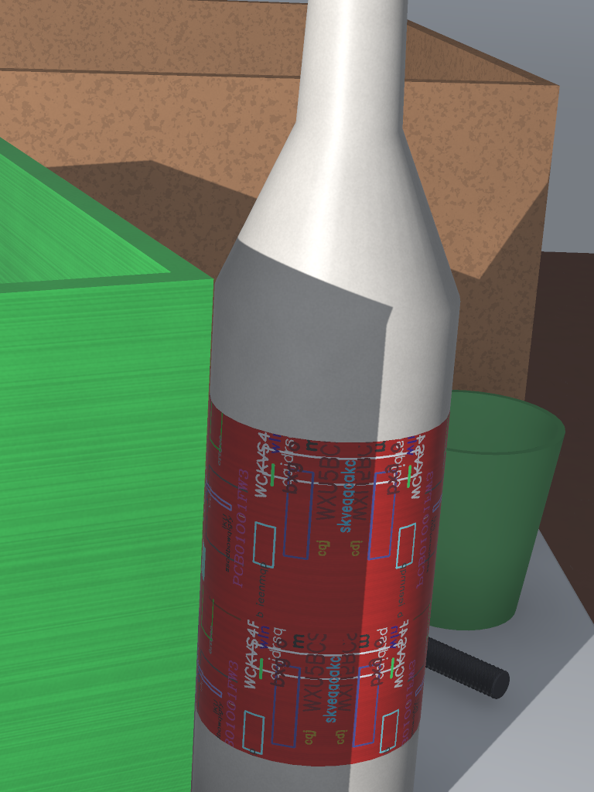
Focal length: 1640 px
Between the point at [535, 391] and the point at [83, 519], the one more in the foreground is the point at [83, 519].
The vector from the point at [567, 516] to the point at [83, 519] has a length of 292.7 cm.
As for the point at [536, 393] and the point at [351, 8], the farther away is the point at [536, 393].
The point at [536, 393] lies at a distance from the point at [160, 682] of about 359.5 cm.
